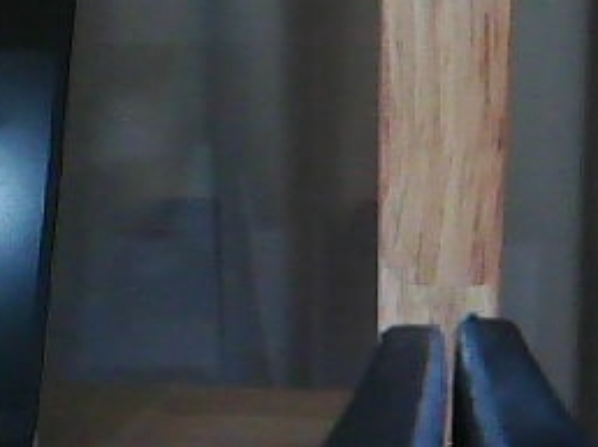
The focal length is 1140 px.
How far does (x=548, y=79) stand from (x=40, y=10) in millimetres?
266

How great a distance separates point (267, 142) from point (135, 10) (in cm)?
9.7

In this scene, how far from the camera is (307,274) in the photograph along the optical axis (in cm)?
63.9

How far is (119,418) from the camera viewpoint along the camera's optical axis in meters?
0.56

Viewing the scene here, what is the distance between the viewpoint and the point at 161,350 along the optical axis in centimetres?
65.8

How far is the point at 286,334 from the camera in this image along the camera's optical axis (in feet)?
2.13

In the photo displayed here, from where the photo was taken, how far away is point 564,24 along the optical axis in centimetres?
59.8

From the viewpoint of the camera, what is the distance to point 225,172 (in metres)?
0.63

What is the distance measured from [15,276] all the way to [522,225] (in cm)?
27.5

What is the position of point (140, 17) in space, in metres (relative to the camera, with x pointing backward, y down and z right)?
(-0.606, -0.108, -0.082)

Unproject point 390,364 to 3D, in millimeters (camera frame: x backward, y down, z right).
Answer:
(-106, 13, 8)

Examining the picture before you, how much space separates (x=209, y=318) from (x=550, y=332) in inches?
7.70

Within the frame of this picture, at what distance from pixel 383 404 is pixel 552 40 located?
1.735 feet

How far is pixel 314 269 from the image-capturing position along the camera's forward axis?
0.64 meters

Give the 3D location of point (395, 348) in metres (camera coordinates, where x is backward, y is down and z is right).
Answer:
(-0.110, 0.012, 0.009)

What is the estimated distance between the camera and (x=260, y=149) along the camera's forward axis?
623 millimetres

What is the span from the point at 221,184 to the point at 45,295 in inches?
6.41

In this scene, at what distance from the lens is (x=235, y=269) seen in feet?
2.10
